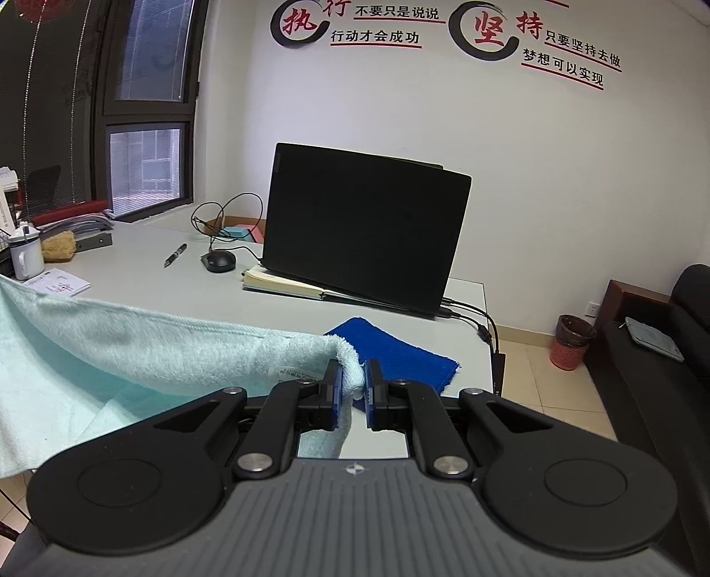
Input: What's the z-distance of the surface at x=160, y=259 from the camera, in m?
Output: 0.665 metres.
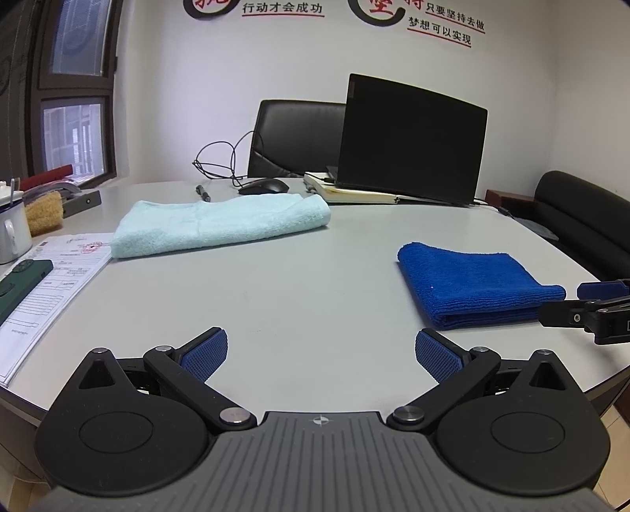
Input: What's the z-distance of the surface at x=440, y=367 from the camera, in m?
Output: 0.113 metres.
